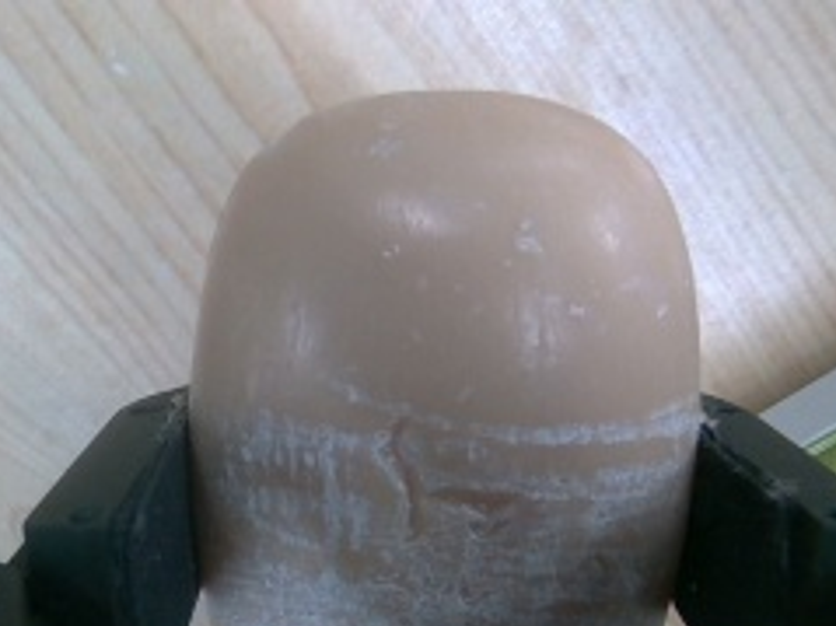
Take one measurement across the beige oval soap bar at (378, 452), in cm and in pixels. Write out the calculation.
True size ~ 5.4 cm
Edge pixels: (194, 452), (690, 452)
Size in pixels = 690 - 194 = 496 px
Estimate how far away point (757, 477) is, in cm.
7.9
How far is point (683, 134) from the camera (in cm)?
14.2
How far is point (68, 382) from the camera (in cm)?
16.5
